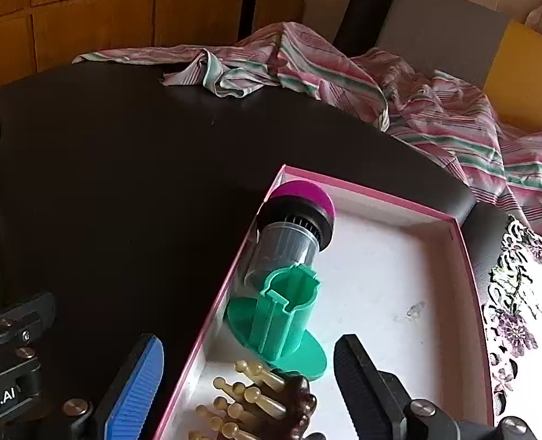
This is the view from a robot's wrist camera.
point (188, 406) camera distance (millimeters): 171
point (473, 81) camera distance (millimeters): 811
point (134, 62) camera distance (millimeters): 687
